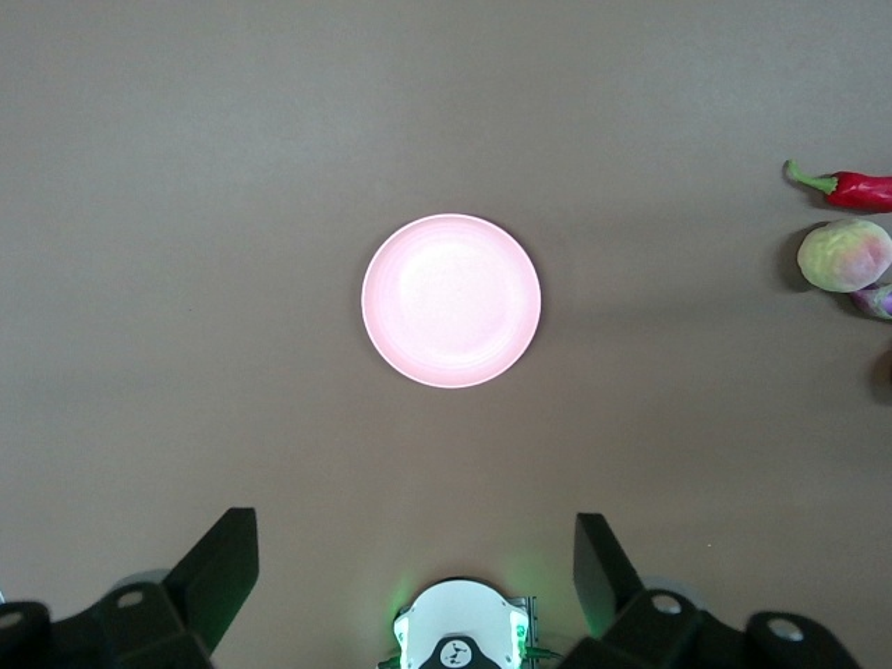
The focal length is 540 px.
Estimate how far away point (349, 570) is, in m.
0.745
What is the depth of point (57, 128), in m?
0.576
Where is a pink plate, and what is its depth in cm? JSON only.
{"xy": [450, 286], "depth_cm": 61.5}
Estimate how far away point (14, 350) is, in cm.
65.4
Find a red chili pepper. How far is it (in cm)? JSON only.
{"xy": [846, 188], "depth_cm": 54.9}
